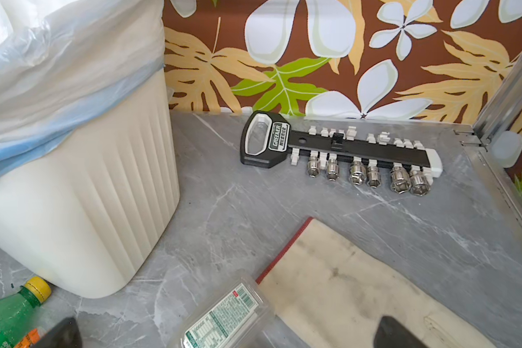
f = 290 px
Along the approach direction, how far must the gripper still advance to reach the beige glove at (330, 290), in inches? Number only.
7.2
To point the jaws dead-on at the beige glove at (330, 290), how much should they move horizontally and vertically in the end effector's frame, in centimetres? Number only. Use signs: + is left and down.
[-12.8, 18.9]
